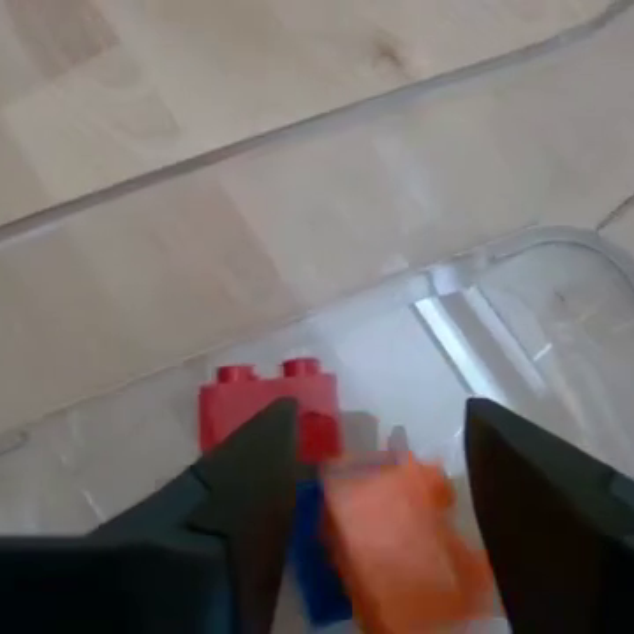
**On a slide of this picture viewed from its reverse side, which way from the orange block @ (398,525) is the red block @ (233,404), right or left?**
right

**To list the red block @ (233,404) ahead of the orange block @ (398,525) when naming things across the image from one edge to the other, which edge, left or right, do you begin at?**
left

